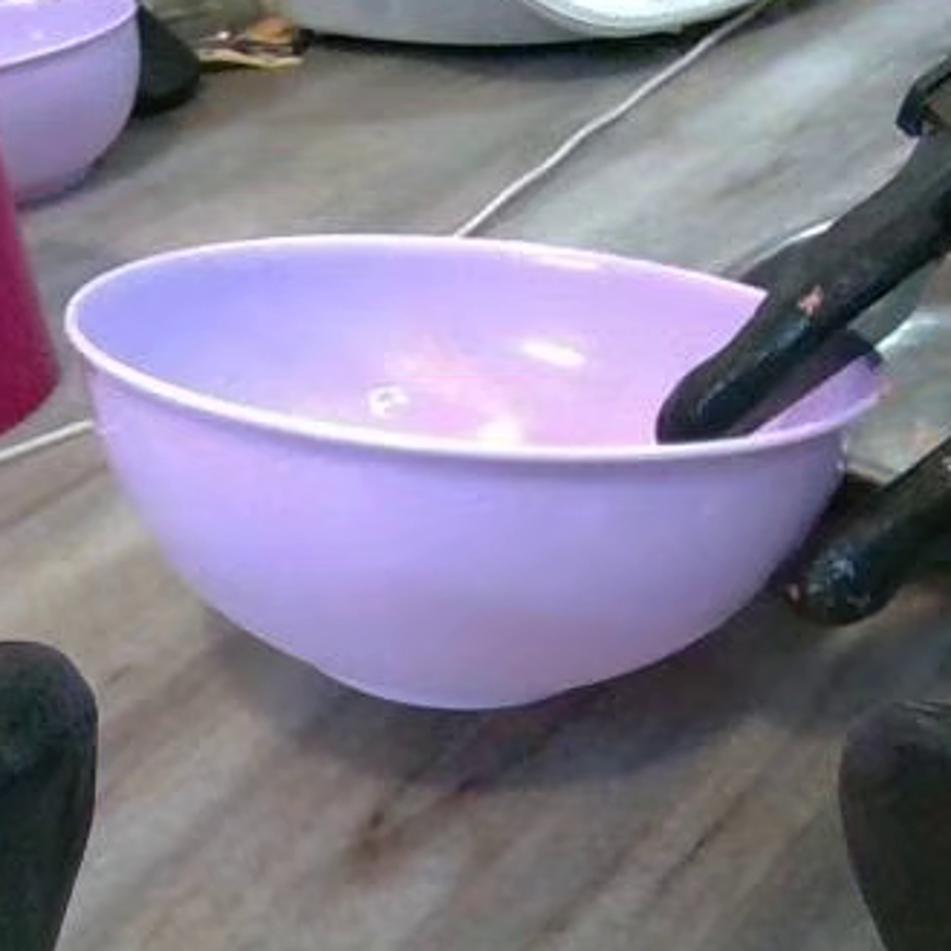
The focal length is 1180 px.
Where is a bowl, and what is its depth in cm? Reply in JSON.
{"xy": [290, 420], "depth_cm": 16.8}
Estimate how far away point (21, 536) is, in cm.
30.4
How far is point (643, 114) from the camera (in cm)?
49.0
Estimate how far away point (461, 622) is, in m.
0.18
